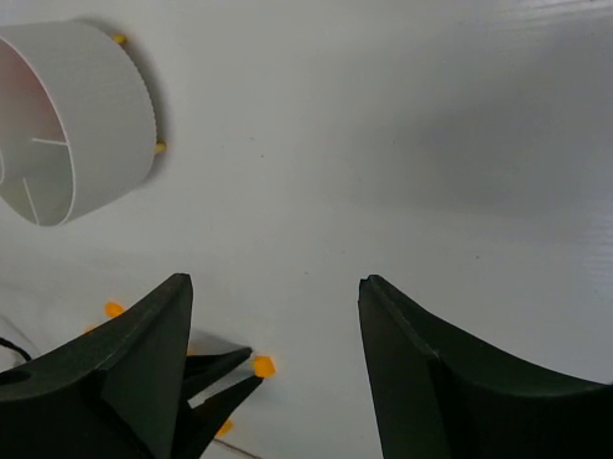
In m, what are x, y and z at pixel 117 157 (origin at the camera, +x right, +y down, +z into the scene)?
(-0.136, -0.051, 0.341)

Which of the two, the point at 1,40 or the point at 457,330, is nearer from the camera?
the point at 457,330

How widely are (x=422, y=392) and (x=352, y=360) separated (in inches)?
12.04

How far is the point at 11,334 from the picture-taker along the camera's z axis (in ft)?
2.57

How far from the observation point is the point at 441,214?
29.3 cm

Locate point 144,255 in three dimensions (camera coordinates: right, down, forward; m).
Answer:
(-0.161, 0.026, 0.477)

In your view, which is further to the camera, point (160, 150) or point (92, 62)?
point (160, 150)

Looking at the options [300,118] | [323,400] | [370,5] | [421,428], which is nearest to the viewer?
[421,428]

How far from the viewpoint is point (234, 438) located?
52.5 cm

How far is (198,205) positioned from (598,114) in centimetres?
28.8

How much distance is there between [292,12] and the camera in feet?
0.94

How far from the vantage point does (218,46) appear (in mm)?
326

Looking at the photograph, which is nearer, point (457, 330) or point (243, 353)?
point (457, 330)

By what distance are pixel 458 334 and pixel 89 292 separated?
1.830 ft

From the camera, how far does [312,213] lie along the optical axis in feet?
1.13

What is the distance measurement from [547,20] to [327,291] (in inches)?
8.77

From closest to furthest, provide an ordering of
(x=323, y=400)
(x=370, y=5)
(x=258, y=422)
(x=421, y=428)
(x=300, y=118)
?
(x=421, y=428)
(x=370, y=5)
(x=300, y=118)
(x=323, y=400)
(x=258, y=422)

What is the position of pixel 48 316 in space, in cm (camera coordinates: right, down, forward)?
(-36.1, 12.1, 66.7)

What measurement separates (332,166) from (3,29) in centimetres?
24.0

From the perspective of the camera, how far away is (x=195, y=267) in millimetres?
441

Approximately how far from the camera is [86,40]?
332mm

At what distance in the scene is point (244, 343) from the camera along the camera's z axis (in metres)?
0.45

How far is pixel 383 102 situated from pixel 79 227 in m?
0.38
